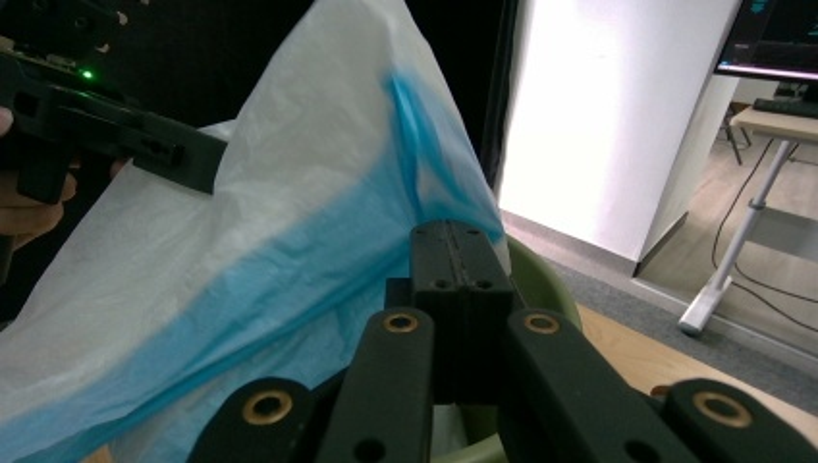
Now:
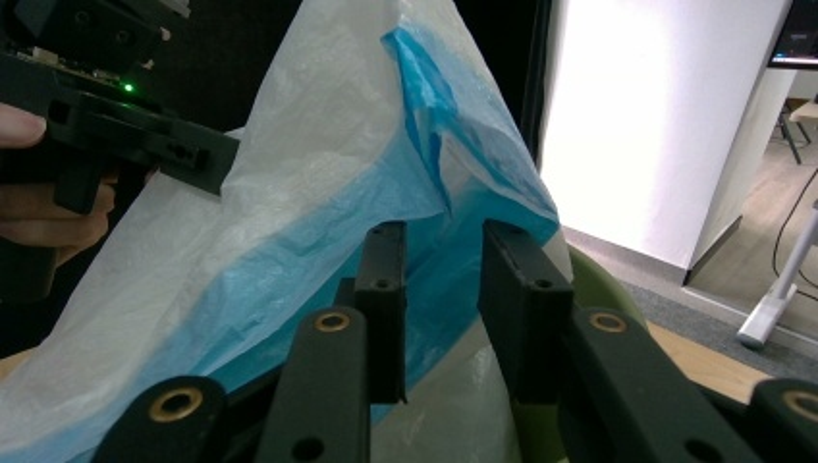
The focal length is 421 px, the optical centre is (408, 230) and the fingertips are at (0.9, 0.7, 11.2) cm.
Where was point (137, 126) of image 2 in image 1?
[110, 120]
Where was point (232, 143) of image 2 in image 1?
[212, 142]
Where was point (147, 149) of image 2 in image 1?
[120, 143]
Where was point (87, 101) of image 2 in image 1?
[58, 95]
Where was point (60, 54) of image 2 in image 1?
[13, 39]
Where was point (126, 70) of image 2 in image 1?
[83, 55]
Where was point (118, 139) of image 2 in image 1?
[89, 133]
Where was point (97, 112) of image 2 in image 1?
[68, 106]
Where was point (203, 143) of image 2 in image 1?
[178, 139]
